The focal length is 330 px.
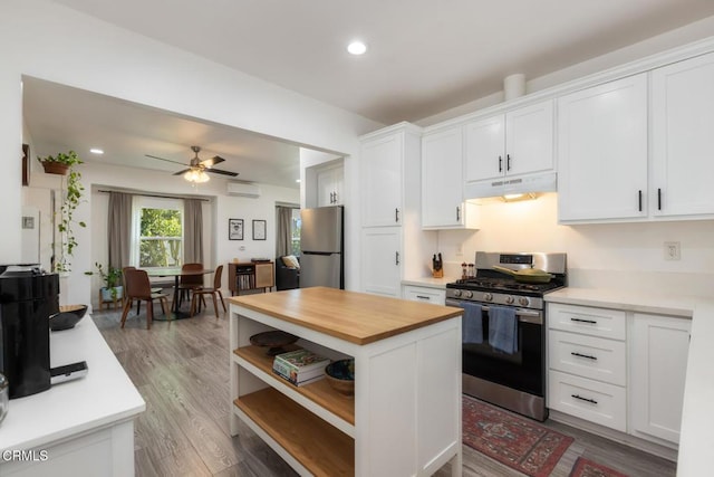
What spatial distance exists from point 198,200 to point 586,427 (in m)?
7.37

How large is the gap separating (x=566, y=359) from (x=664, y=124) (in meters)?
1.59

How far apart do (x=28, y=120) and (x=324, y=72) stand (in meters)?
3.41

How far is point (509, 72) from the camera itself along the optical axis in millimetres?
2727

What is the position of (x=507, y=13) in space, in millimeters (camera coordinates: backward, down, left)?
(-2025, -1368, -915)

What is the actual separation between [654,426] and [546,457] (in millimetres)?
636

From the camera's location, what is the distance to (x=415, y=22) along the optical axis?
212cm

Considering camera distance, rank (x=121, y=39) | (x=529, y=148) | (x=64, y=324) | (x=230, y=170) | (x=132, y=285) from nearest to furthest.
(x=64, y=324) → (x=121, y=39) → (x=529, y=148) → (x=132, y=285) → (x=230, y=170)

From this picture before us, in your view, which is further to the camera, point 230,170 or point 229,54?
point 230,170

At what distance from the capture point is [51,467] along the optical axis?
84 centimetres

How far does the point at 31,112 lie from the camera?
3387mm

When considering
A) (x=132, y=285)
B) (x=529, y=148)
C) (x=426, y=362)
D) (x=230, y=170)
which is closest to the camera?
(x=426, y=362)

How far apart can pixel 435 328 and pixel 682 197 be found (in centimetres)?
177

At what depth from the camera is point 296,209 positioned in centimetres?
885

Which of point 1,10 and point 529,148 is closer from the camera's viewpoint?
point 1,10

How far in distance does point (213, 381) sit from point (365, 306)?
1.99 metres

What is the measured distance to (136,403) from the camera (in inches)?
37.6

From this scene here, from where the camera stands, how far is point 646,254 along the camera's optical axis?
7.74 feet

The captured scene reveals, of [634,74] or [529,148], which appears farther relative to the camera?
[529,148]

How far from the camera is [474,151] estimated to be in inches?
116

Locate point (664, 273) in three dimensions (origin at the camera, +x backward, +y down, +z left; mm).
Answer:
(-2277, 237, -2108)

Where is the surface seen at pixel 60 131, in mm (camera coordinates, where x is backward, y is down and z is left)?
(-3969, -1280, 3541)

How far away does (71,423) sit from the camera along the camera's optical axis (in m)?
0.85
